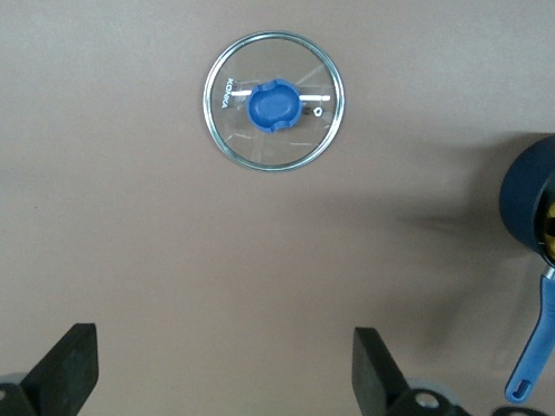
For the TCP to aim directly at the lid at column 273, row 103, the required in-plane correction is 3.3 centimeters to the right and 12.9 centimeters up.
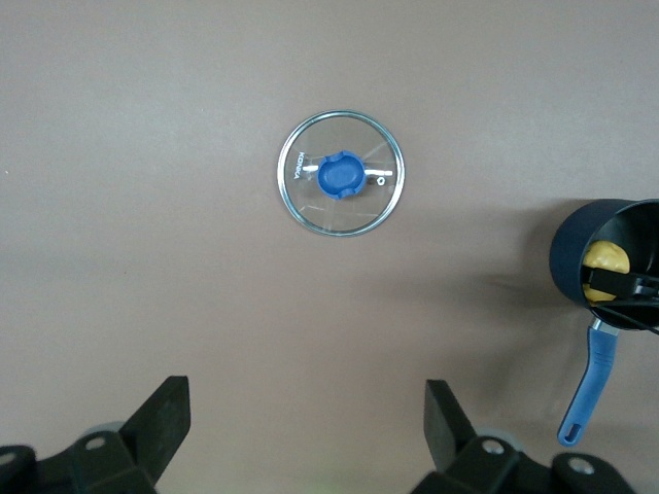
For the TCP to aim directly at the lid at column 342, row 173, the required in-plane correction is 2.2 centimeters to the right and 13.1 centimeters up.
